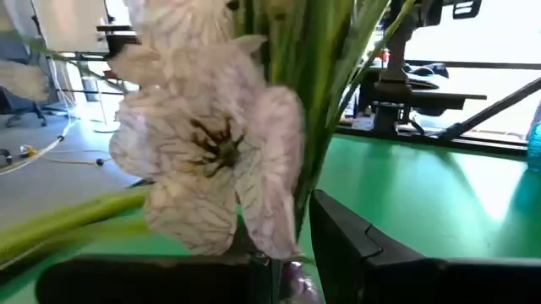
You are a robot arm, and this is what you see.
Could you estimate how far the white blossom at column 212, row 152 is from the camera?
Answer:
3.4 inches.
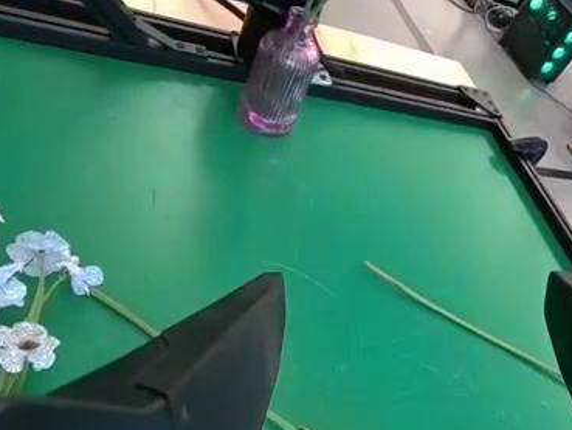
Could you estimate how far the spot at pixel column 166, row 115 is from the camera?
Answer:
20.5 inches.
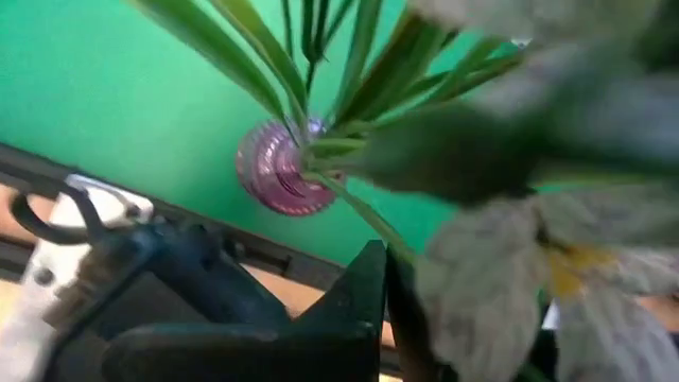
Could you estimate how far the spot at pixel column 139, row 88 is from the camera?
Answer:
9.6 inches.
